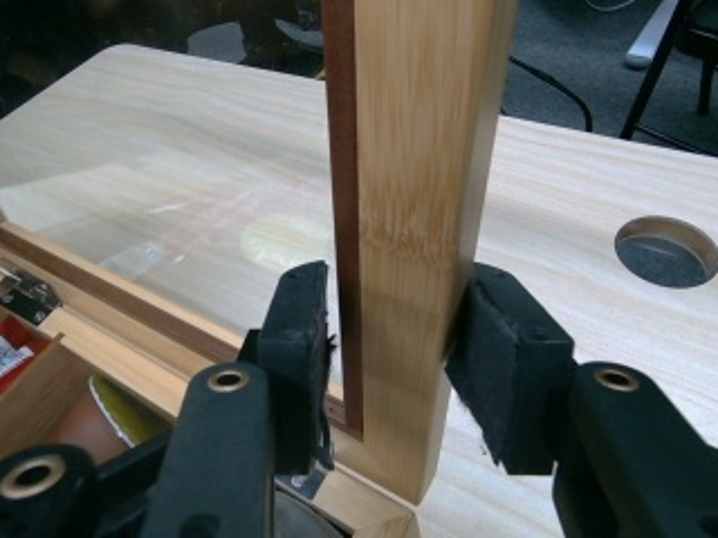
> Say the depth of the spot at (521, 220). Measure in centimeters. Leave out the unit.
28.8
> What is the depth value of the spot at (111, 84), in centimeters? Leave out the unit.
46.0
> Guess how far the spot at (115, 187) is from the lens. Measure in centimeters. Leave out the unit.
36.0
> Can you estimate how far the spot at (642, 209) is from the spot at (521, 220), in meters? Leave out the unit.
0.068
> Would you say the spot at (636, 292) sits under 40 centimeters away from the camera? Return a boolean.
True
